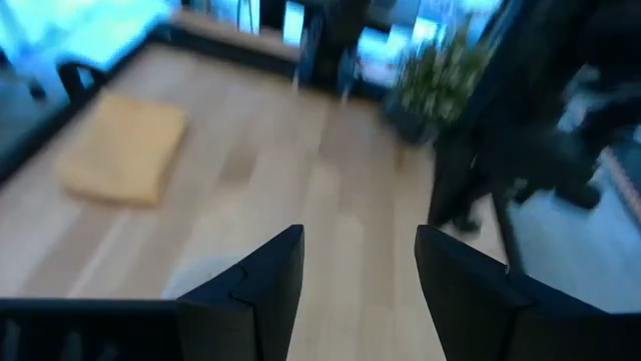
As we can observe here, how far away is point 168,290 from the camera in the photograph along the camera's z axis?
0.37 metres

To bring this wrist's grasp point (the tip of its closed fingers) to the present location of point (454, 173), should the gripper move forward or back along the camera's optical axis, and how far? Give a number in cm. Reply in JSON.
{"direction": "forward", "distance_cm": 16.7}

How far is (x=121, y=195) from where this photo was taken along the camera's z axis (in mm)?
426

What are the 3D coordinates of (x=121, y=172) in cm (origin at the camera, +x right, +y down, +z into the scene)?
(-27.0, -1.6, 43.1)

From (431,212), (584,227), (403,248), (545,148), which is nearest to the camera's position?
(545,148)

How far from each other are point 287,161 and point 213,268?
0.695 ft

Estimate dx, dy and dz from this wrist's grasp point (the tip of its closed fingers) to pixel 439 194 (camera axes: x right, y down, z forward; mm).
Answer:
(96, -10, 186)

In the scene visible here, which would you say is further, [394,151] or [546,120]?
[394,151]

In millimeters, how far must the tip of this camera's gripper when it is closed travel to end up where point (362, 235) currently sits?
379

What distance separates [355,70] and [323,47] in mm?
99

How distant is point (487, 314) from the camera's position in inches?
2.52

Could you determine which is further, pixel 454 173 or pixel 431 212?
pixel 431 212

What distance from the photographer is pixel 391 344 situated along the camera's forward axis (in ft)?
1.29

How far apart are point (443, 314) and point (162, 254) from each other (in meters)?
0.40

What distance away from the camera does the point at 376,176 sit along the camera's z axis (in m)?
0.56

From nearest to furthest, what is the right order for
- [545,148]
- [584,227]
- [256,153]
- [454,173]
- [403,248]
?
[545,148]
[454,173]
[403,248]
[256,153]
[584,227]

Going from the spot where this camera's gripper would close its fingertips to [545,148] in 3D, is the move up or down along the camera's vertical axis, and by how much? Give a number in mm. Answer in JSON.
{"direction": "up", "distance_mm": 42}

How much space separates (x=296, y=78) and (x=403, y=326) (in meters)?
0.52

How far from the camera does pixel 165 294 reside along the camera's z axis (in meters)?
0.37

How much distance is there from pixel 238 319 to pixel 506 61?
0.880 feet

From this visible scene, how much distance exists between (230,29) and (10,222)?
0.56m

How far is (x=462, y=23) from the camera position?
1.660 ft

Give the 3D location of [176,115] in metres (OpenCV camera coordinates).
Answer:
(-0.232, -0.109, 0.511)

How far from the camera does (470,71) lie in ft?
1.59

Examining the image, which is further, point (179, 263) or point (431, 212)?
point (179, 263)

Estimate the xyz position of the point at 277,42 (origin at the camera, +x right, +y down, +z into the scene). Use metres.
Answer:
(-0.105, -0.328, 0.748)

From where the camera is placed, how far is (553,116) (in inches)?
8.73
